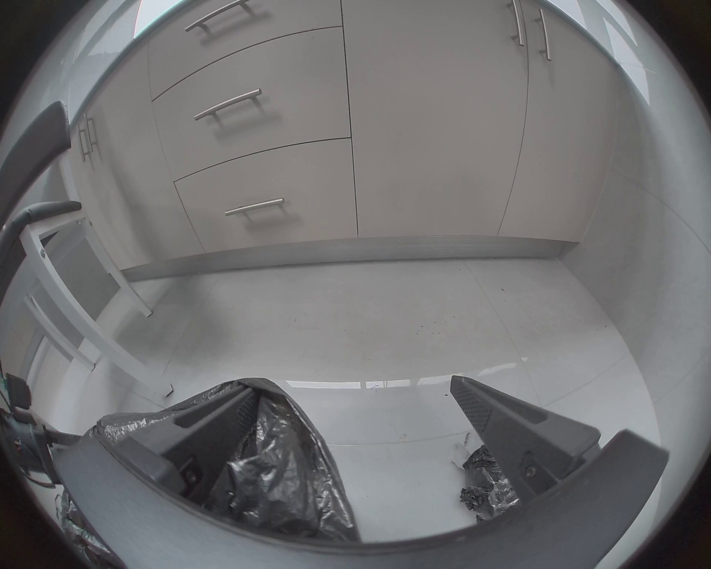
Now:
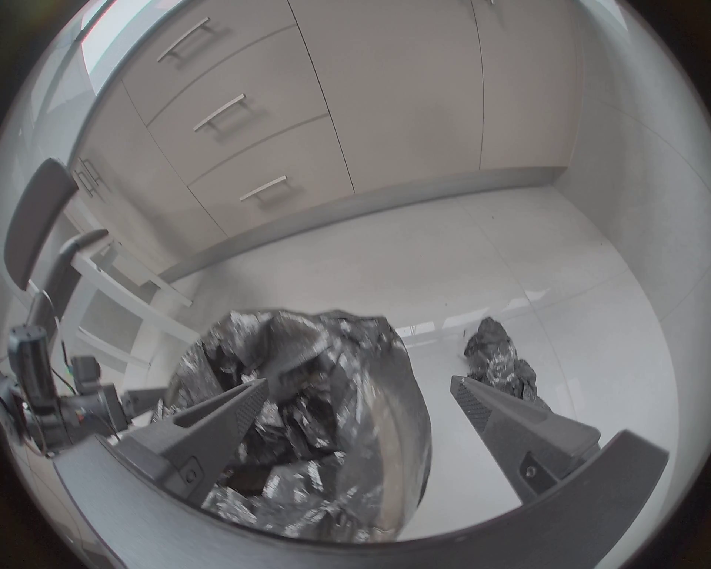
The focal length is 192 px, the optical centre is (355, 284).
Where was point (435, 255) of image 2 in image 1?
[439, 327]
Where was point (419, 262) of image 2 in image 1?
[419, 333]
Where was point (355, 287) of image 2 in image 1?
[337, 351]
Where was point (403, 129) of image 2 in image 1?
[429, 175]
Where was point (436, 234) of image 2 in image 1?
[441, 301]
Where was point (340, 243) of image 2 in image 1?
[329, 290]
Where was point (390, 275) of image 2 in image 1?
[382, 345]
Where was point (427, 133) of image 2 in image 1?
[453, 186]
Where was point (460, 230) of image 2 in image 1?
[468, 300]
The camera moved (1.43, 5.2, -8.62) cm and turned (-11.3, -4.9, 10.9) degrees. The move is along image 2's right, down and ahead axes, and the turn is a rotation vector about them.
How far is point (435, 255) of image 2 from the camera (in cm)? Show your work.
Same point in image 1: (439, 327)
Lens distortion: small
With the camera's turn undone = (439, 327) rotated by (11.3, 4.9, -10.9) degrees = (461, 271)
Shift in x = 461 − 435 = 26 px
Pixels from centre = 461 − 355 = 106 px
Depth = (focal length × move right − pixels from centre × move ahead) / shift = (192 × 1.43 − 106 × (-8.62)) / 26 = (274.56 − (-913.72)) / 26 = 1188.28 / 26 = 45.7 cm
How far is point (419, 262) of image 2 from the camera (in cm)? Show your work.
Same point in image 1: (419, 333)
Lens distortion: small
With the camera's turn undone = (419, 333) rotated by (11.3, 4.9, -10.9) degrees = (441, 281)
Shift in x = 441 − 419 = 22 px
Pixels from centre = 441 − 355 = 86 px
Depth = (focal length × move right − pixels from centre × move ahead) / shift = (192 × 1.43 − 86 × (-8.62)) / 22 = (274.56 − (-741.32)) / 22 = 1015.88 / 22 = 46.2 cm
